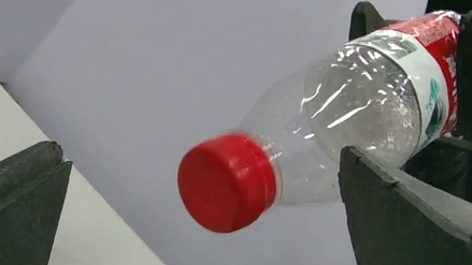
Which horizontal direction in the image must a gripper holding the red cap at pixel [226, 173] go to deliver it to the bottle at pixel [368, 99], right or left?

right

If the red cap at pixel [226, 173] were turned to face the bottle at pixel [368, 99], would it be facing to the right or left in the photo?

right

